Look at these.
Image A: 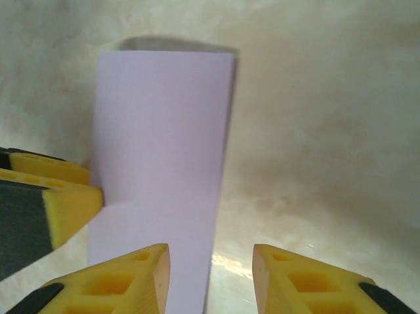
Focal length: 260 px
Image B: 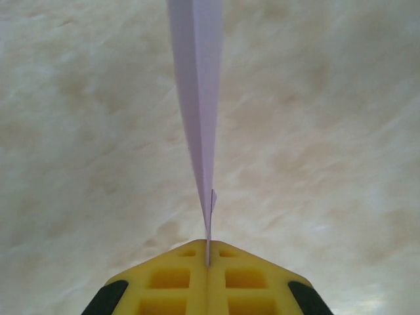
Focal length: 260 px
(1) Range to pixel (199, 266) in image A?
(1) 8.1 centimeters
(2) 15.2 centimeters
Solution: (2)
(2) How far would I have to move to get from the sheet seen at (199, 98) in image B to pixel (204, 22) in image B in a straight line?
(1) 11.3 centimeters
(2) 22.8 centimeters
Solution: (1)
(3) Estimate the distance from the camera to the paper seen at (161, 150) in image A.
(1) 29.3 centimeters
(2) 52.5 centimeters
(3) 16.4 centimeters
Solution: (3)
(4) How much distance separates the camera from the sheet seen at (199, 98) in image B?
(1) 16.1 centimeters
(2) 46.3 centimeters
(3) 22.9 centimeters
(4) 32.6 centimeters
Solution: (4)
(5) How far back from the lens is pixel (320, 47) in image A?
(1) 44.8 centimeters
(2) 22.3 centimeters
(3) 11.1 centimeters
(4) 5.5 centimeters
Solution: (3)
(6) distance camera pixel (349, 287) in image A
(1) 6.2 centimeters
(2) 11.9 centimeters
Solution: (1)
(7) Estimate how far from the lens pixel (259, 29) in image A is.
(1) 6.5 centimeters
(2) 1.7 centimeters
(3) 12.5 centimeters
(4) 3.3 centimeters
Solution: (3)
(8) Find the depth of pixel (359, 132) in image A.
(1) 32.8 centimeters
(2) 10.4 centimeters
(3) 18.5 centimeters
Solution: (2)
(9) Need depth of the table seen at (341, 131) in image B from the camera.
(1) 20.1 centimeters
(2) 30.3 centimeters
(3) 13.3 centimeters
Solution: (2)
